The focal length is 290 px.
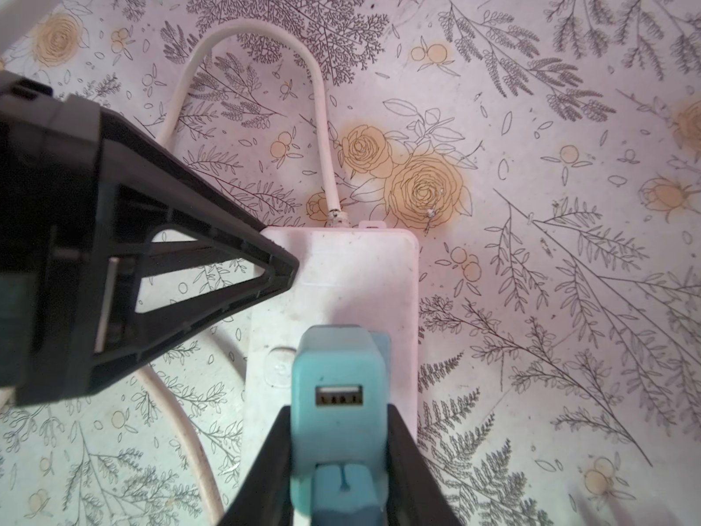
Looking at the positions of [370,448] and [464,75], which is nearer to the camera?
[370,448]

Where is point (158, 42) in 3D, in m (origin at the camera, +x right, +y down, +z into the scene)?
(-0.130, -0.140, 0.192)

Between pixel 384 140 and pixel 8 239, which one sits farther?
pixel 384 140

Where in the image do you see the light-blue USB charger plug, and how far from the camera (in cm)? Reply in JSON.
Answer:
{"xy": [336, 382], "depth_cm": 7.8}

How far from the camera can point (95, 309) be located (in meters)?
0.072

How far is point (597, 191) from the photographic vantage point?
0.511 ft

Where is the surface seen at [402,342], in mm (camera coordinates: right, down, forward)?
(22, 32, 129)

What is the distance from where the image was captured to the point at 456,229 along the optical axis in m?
0.161

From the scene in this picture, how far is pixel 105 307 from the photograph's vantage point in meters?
0.076

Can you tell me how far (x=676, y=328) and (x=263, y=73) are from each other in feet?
0.839

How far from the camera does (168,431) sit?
168 mm

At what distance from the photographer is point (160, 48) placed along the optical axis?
192mm

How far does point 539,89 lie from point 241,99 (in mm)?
173

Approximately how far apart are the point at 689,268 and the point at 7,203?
0.252 meters

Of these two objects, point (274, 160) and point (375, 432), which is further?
point (274, 160)

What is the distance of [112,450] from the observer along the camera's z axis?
170 millimetres

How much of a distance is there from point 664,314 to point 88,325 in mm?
230

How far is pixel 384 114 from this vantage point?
0.562 ft
